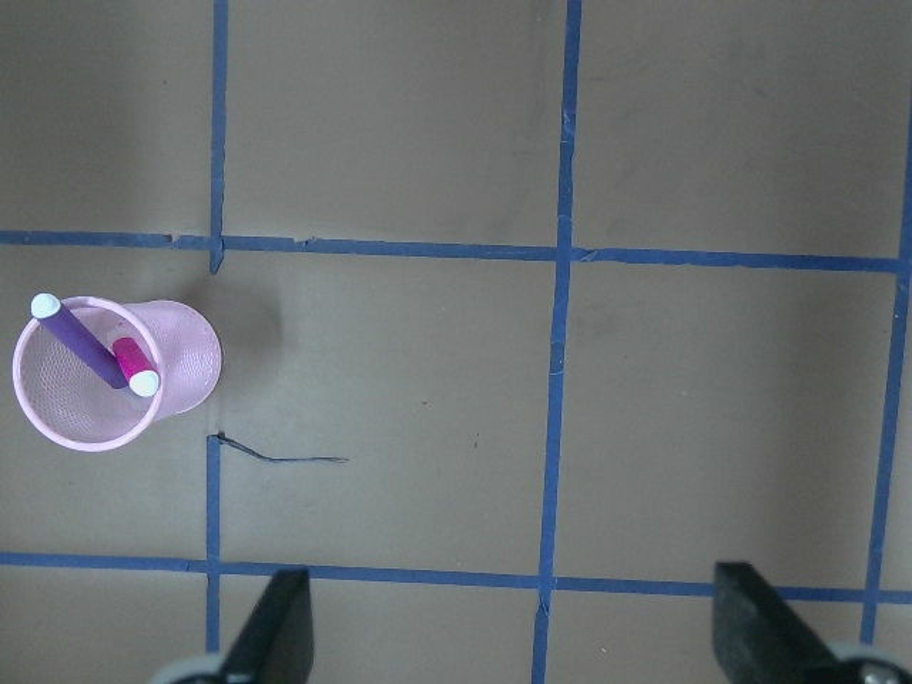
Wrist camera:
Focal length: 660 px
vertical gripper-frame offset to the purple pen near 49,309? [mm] 54 mm up.
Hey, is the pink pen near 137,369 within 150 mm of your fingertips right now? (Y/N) N.
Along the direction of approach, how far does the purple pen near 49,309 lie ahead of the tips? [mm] 189 mm.
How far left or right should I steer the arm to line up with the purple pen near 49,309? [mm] 225 mm to the left.
